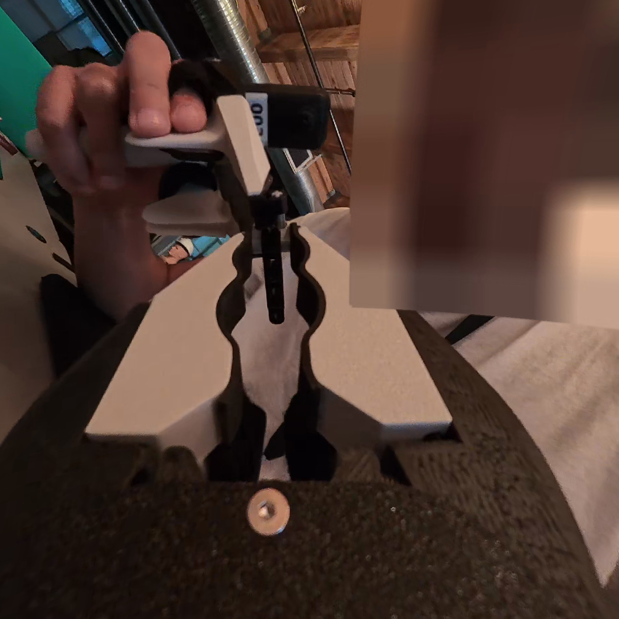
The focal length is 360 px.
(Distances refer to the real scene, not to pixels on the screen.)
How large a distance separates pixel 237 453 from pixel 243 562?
0.866 ft

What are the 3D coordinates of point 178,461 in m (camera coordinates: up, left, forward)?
(-0.024, 0.022, 0.061)

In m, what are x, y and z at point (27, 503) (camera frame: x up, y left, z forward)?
(-0.029, 0.043, 0.054)

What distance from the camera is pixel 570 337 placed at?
0.325 meters

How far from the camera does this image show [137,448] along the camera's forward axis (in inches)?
2.45

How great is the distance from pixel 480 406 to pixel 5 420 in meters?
0.230

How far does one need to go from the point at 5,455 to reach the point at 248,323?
1.139 ft

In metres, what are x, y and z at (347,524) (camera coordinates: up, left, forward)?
(-0.029, -0.004, 0.053)

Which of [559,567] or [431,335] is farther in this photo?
[431,335]

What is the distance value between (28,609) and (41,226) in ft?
2.232

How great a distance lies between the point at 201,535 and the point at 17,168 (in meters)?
1.062

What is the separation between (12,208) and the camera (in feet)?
1.589

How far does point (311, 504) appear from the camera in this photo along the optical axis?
0.180 feet

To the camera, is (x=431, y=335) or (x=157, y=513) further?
(x=431, y=335)

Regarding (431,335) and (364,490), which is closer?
(364,490)

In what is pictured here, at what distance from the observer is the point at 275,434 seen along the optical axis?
33.1 centimetres

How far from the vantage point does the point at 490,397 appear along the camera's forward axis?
77mm

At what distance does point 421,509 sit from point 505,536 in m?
0.013

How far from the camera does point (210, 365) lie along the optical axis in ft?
0.251

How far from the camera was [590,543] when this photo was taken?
0.855ft

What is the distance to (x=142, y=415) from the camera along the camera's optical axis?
0.219ft
